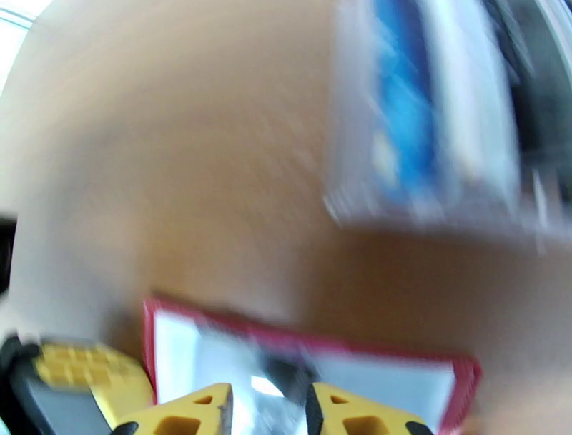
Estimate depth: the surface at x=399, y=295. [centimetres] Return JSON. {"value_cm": 10.9}
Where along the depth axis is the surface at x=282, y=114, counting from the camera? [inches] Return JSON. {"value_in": 4.9}
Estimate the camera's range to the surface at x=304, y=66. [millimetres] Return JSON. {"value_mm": 121}
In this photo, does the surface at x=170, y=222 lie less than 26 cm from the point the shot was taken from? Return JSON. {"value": true}
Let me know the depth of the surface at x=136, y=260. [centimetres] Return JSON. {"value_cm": 14.8}
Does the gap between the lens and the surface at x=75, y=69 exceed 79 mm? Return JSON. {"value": true}
